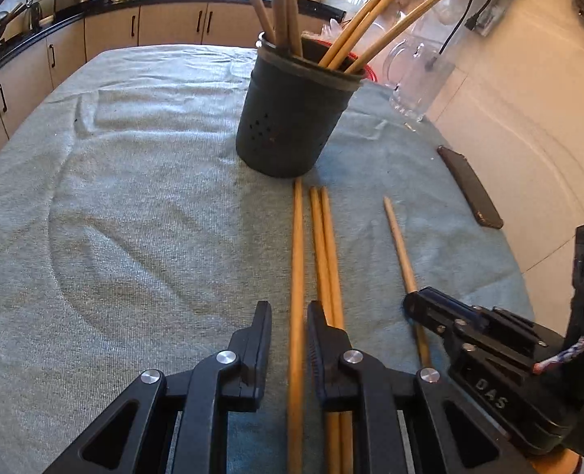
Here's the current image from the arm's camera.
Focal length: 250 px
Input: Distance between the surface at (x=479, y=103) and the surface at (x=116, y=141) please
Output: 68.7 cm
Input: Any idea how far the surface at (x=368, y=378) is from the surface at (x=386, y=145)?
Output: 30.2 cm
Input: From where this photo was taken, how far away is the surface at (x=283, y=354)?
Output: 12.8 cm
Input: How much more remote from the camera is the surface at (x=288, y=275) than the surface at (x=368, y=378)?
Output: 9.3 cm
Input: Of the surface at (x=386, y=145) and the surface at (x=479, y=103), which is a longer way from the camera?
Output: The surface at (x=479, y=103)
